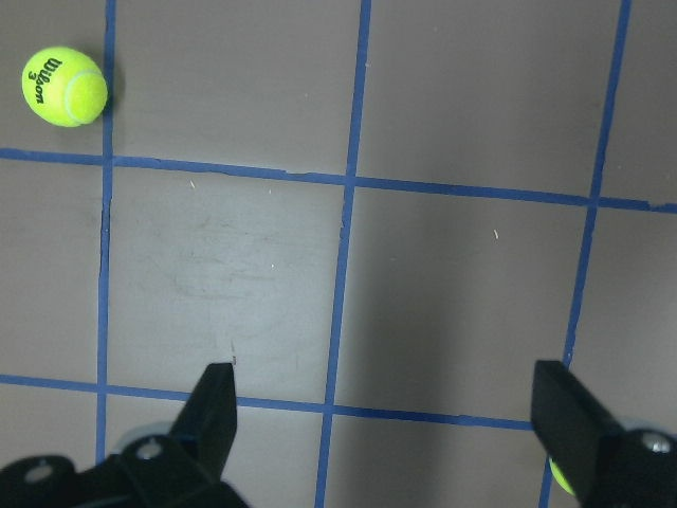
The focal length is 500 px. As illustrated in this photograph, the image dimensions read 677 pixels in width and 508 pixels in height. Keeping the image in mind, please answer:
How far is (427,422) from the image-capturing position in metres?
0.52

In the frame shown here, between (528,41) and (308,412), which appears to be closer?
(528,41)

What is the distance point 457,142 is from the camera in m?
0.48

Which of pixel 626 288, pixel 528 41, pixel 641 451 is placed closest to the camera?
pixel 641 451

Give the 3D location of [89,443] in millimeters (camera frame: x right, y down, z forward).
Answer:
(-276, 205, 528)

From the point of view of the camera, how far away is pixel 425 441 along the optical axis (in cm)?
52.4

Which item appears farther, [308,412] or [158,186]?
[308,412]

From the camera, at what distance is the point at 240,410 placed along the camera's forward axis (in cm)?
52.1

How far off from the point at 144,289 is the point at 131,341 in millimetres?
57

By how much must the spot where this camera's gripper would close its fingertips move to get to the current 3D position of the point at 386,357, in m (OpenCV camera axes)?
(0.029, 0.070, 0.352)

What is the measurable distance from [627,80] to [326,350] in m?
0.39

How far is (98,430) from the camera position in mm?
526

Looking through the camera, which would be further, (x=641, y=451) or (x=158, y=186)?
(x=158, y=186)

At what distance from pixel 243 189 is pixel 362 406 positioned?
0.26 m

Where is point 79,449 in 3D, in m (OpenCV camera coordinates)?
(-0.287, 0.211, 0.529)

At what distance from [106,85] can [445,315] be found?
0.39 m

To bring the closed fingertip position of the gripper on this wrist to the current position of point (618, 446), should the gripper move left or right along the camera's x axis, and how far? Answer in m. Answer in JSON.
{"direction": "right", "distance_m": 0.046}

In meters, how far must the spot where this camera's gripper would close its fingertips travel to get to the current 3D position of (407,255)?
0.34

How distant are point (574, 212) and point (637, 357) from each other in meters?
0.17

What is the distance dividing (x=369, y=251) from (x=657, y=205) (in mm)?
287

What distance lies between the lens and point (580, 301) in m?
0.50

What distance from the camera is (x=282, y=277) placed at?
0.50 meters

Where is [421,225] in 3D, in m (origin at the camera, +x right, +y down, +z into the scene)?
(0.074, -0.026, 0.491)

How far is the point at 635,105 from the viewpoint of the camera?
0.47 metres

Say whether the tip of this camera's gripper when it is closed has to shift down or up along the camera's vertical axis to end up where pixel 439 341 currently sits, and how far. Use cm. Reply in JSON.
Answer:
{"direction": "down", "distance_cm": 5.3}

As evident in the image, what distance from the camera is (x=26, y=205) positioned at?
0.49 metres

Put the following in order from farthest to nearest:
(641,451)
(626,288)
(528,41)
(626,288), (528,41), (641,451)
